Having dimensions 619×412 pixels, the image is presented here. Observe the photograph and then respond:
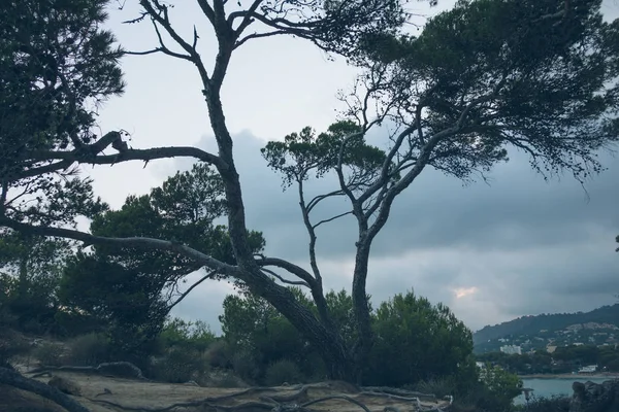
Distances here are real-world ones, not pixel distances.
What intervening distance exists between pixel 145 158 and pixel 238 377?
30.4ft

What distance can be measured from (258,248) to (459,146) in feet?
23.7

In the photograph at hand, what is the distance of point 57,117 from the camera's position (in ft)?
35.1

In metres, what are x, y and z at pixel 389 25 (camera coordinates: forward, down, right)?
(14.94, -4.01, 1.77)

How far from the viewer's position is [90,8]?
37.9ft

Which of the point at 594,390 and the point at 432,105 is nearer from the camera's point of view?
the point at 594,390

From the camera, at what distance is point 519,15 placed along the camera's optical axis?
14758mm

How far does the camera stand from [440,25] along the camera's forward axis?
665 inches

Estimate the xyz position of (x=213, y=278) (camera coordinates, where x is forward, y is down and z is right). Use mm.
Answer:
(17516, 1890, -2506)

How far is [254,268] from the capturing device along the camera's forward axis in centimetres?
1420

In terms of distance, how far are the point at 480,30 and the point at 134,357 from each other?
1210cm

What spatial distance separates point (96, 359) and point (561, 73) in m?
13.5

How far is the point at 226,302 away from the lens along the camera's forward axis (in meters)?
23.4

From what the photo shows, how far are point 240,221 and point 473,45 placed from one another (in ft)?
23.3

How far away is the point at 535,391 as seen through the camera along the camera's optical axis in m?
14.9

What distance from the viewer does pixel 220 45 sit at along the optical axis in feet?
46.0

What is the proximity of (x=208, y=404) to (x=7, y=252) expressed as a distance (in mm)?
16301

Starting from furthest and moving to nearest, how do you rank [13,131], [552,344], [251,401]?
1. [552,344]
2. [251,401]
3. [13,131]

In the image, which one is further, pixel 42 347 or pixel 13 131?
pixel 42 347

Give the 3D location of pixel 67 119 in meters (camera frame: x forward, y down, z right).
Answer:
(10.53, -1.35, -3.78)

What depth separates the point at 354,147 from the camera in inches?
810

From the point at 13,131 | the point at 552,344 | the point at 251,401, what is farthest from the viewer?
the point at 552,344

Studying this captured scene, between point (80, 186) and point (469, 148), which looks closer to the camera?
point (80, 186)
